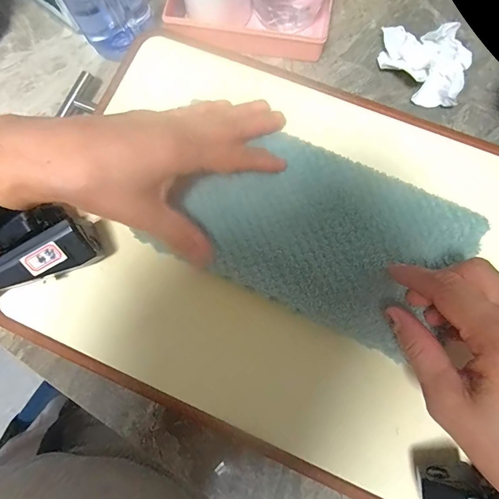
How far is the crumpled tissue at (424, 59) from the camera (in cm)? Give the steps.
Edge pixels: (377, 62), (472, 62)
Real size ≈ 7.9 cm
Apparent size = 472 − 377 = 95 px
Focal length ≈ 330 px
Distance from the camera = focal length × real size ÷ apparent size = 330 × 7.9 ÷ 95 = 27.4 cm
